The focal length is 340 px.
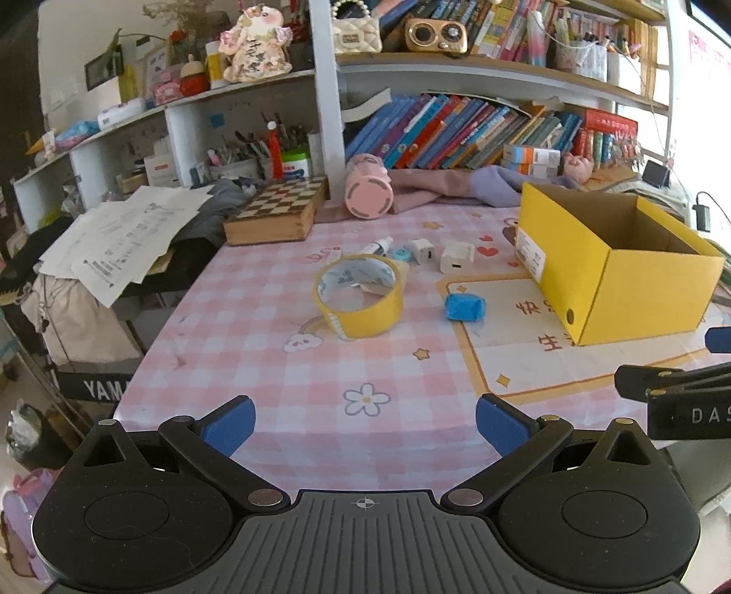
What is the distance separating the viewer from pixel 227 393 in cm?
30.8

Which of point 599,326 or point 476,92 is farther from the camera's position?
point 476,92

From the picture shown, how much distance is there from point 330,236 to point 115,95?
98.8 cm

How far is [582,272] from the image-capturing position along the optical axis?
307mm

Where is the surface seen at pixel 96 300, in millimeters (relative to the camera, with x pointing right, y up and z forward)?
(-534, 29, 517)

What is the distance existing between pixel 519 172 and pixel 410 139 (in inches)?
11.06

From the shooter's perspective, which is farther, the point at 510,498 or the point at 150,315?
the point at 150,315

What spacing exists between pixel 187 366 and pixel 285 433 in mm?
154

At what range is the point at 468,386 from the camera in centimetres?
30.0

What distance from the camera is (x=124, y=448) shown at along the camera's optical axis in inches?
2.61

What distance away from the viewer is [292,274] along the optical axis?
48.3 cm

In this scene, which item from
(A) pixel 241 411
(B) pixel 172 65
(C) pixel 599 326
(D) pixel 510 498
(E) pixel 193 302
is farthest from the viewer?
(B) pixel 172 65

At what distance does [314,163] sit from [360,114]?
6.82 inches

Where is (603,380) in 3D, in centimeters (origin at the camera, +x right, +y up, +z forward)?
(24.0, -6.7, 28.4)

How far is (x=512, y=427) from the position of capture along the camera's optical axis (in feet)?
0.35

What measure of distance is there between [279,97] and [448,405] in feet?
3.21

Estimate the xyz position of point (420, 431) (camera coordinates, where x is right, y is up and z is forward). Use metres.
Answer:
(0.043, -0.095, 0.268)

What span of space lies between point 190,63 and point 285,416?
0.84 metres

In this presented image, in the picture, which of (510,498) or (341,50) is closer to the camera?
(510,498)

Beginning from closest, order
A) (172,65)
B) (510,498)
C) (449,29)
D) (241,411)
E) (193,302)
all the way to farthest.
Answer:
(510,498), (241,411), (193,302), (449,29), (172,65)

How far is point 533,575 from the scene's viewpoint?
0.04 meters

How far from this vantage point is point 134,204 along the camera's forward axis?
65.4cm

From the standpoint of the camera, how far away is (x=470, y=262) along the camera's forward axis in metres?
0.44
